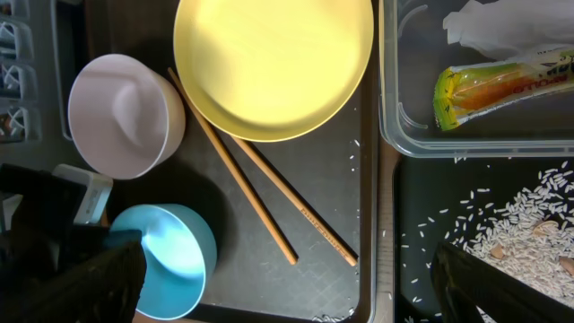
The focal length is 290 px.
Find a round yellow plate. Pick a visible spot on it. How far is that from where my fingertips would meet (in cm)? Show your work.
Where the fingertips would meet: at (283, 267), depth: about 9.5 cm
Round yellow plate: at (272, 54), depth: about 27.4 cm
Ahead = object depth - fingertip depth = 27.4 - 9.5 = 17.9 cm
Right of the fingertips: about -1.1 cm
Down from the fingertips: about -13.4 cm
Distance = sqrt(ahead^2 + right^2 + down^2) = sqrt(17.9^2 + (-1.1)^2 + (-13.4)^2) = 22.4 cm
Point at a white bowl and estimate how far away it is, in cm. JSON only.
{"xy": [126, 116], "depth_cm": 32.7}
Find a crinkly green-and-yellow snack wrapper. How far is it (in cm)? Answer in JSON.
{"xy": [479, 88], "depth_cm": 21.8}
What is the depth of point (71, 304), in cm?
6.7
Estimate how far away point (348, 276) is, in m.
0.283
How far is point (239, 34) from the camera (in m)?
0.280
